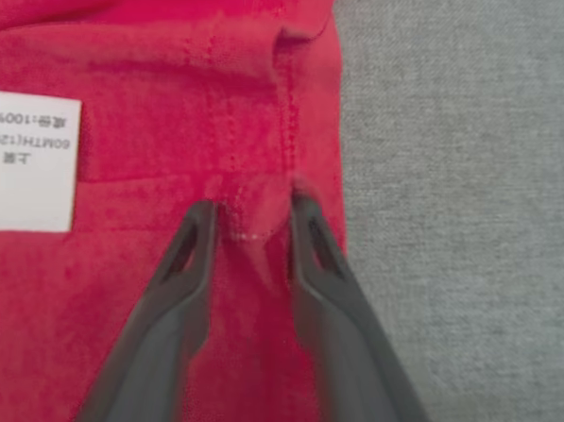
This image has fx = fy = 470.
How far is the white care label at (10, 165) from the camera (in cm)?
10.4
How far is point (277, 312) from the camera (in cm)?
10.1
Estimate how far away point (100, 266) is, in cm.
9.9
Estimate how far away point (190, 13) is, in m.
0.11
